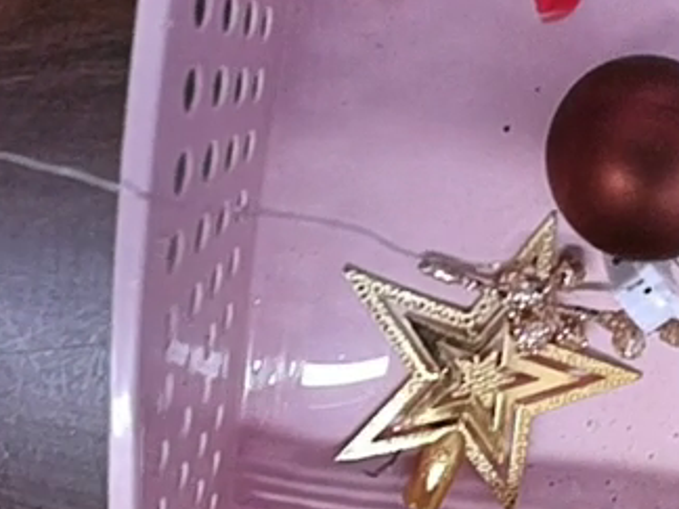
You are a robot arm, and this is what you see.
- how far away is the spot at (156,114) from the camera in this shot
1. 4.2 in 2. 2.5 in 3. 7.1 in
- 1. 4.2 in
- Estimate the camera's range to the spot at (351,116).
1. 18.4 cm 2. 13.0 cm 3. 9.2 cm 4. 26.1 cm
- 1. 18.4 cm
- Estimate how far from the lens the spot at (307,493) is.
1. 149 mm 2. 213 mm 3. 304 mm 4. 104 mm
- 2. 213 mm
